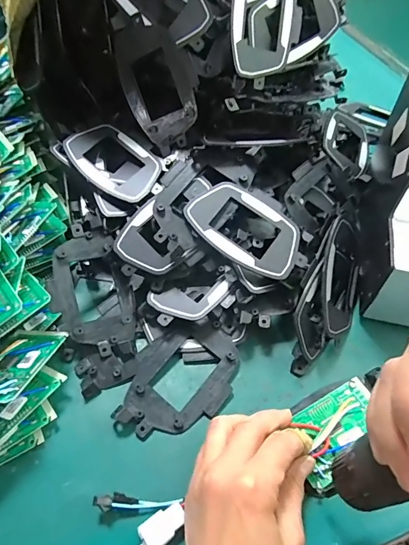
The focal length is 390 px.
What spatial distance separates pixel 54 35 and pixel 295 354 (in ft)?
1.20

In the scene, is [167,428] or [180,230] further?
[180,230]

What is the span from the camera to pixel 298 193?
14.40 inches

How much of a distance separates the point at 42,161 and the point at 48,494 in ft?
1.08

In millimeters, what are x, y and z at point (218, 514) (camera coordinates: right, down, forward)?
(8, 136, 216)

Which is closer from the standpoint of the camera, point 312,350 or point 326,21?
point 312,350

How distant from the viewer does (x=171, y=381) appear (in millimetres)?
318

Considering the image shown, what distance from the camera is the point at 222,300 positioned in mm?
329

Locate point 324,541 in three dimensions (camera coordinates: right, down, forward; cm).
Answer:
(7.9, 17.8, 25.4)

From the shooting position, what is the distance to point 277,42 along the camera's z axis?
0.35 meters

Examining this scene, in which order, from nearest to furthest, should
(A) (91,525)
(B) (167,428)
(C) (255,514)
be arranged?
(C) (255,514) < (A) (91,525) < (B) (167,428)

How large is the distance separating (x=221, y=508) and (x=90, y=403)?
0.14 metres

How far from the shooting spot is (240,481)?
0.21m

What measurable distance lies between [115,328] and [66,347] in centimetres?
4.6

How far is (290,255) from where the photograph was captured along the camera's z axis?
324 mm

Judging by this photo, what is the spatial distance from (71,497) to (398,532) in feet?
0.73

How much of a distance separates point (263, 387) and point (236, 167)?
0.19 metres

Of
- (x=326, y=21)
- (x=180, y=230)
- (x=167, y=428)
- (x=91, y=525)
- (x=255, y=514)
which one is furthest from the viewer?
(x=326, y=21)

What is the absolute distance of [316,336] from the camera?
1.047 feet

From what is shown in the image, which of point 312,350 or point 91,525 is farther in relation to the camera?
point 312,350

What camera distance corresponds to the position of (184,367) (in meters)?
0.33

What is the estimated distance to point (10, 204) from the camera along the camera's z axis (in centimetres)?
33.7

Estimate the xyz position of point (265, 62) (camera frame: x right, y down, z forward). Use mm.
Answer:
(57, -194, 356)
